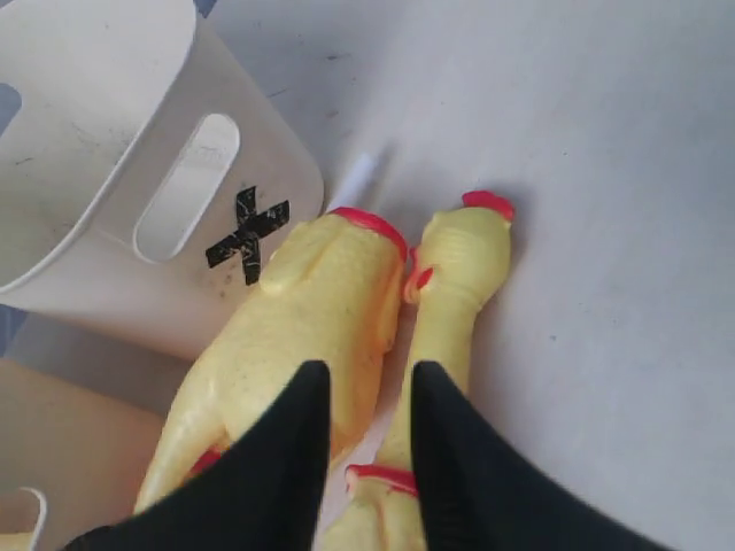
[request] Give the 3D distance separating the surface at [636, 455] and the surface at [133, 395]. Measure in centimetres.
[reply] 29.7 centimetres.
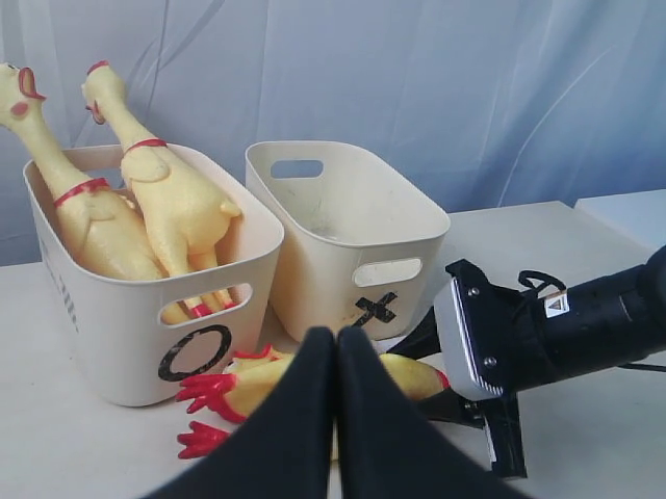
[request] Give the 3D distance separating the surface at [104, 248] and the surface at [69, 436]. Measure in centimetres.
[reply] 15.6 centimetres.
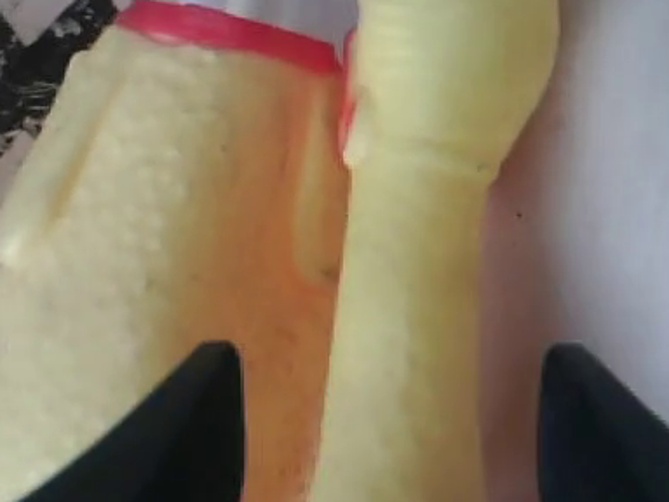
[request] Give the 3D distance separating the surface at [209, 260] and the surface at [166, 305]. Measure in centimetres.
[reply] 1.2 centimetres.
